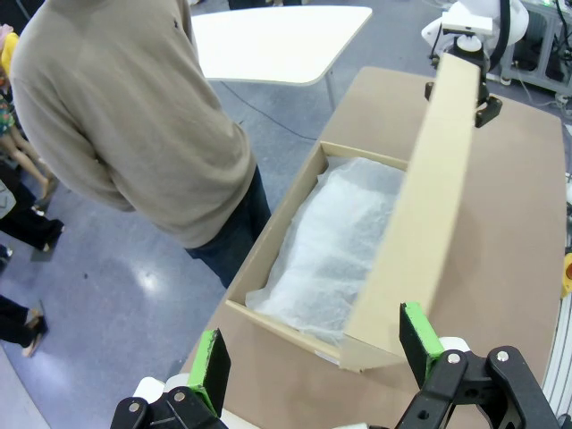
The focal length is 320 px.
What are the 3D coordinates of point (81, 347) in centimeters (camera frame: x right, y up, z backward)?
(-131.6, -82.1, -169.1)

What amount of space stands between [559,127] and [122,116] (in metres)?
0.991

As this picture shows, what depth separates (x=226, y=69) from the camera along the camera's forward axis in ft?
3.365

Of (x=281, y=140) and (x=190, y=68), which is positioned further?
(x=281, y=140)

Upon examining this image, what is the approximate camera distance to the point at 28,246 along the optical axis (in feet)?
7.855

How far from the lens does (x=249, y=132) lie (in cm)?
212.4

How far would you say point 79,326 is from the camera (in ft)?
5.825

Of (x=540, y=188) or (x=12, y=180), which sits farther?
(x=12, y=180)

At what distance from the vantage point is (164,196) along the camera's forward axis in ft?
2.050

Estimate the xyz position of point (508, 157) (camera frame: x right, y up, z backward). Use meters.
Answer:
(0.500, 0.139, -0.600)

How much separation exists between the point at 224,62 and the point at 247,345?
957 mm

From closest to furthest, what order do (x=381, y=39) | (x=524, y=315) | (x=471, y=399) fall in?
1. (x=471, y=399)
2. (x=524, y=315)
3. (x=381, y=39)

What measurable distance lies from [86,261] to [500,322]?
7.988 feet

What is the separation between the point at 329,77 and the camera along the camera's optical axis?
3.736ft

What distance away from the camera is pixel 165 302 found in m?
1.718

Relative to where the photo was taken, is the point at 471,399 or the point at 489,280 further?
the point at 489,280

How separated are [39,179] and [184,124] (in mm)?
2885

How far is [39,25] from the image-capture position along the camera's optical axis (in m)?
0.313

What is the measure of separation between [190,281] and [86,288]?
881mm

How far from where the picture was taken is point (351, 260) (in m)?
0.448

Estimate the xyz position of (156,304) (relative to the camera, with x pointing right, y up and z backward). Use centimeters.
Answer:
(-74.2, -48.6, -172.5)

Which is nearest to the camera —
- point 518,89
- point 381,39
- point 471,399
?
point 471,399

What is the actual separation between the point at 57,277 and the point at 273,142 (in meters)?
1.938
